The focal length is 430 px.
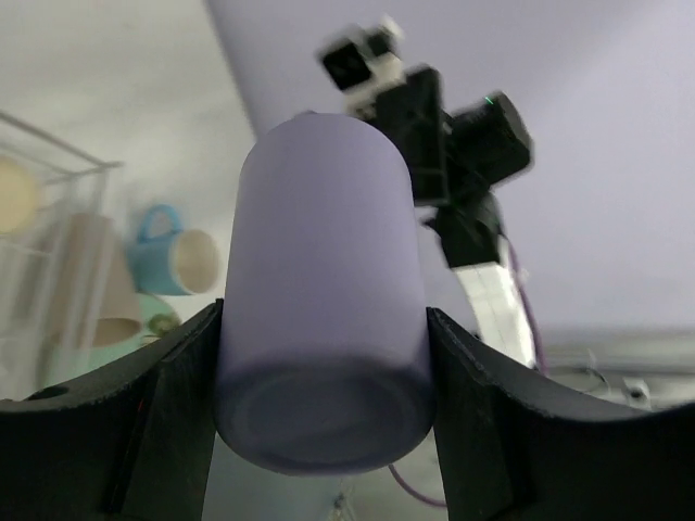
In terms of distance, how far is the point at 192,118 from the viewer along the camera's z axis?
26.31 inches

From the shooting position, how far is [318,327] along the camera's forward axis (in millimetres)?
103

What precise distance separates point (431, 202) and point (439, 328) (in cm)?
19.6

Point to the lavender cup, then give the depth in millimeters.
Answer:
[326, 272], 114 millimeters

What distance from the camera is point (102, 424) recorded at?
6.7 cm

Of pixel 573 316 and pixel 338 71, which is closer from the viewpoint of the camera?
pixel 338 71

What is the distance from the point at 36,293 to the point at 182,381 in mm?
451

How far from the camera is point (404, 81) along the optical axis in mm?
312

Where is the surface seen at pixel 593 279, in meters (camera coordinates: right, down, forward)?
(0.473, 0.031, 0.806)

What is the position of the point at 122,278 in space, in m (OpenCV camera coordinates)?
(-0.234, 0.016, 0.442)

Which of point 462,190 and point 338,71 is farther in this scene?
point 462,190

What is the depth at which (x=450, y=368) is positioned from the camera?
10.6 centimetres

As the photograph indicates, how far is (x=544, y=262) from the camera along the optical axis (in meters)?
0.817

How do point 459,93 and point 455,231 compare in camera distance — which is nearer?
point 455,231

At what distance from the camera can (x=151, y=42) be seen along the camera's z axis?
605 mm

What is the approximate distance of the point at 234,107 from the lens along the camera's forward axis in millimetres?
762

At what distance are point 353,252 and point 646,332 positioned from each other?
94.4cm
